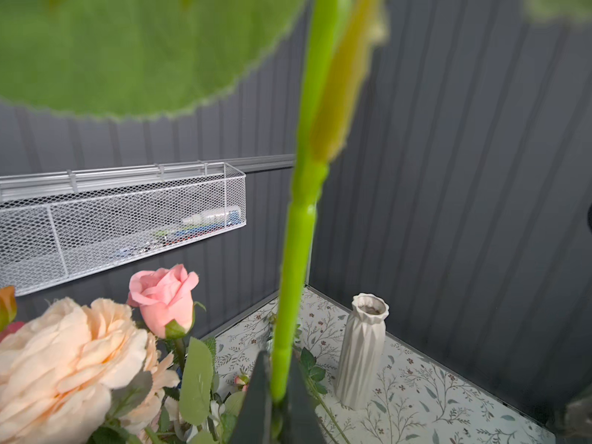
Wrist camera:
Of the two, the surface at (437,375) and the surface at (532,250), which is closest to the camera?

the surface at (532,250)

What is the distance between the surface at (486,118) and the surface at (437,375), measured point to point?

23.3 inches

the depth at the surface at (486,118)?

22.9 inches

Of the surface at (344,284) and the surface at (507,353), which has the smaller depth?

the surface at (507,353)

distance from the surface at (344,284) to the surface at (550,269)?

20.4 inches

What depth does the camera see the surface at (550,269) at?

22.6 inches

